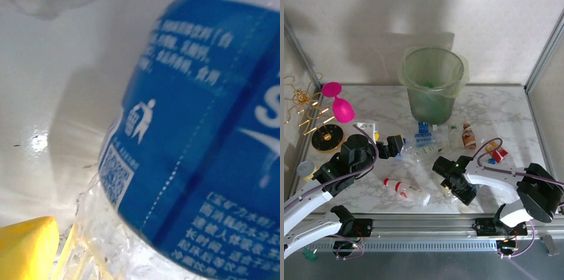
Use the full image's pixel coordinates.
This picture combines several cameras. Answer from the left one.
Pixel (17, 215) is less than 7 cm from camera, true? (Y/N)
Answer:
N
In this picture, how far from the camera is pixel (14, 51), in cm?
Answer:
I'd say 8.8 cm.
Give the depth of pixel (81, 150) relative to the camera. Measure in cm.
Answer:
Close to 10.3 cm.
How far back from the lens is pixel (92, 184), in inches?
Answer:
Estimated at 4.3 in.
